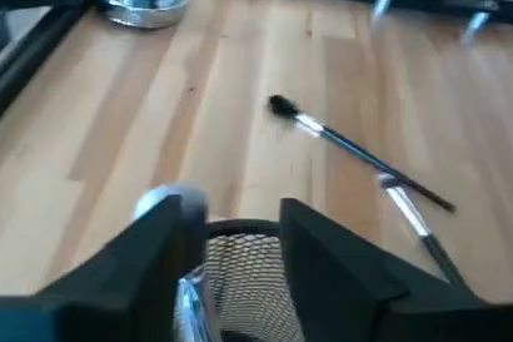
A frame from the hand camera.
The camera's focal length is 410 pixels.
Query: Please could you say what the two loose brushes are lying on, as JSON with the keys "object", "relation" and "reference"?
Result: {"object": "two loose brushes", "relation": "on", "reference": "wooden surface"}
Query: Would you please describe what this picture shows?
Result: A black gripper is positioned by a dark mesh container on a wooden surface, with two black-handled brushes lying to the right and a shiny metallic object near the top left.
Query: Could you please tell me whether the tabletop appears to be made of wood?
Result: Yes, it looks like wood.
Query: to reach the point located at (193, 302) the gripper should move how much each direction in its frame
Answer in metres. Roughly is fine. Answer in JSON. Positive means right and up and forward.
Result: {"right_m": -0.01, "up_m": -0.03, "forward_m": 0.00}
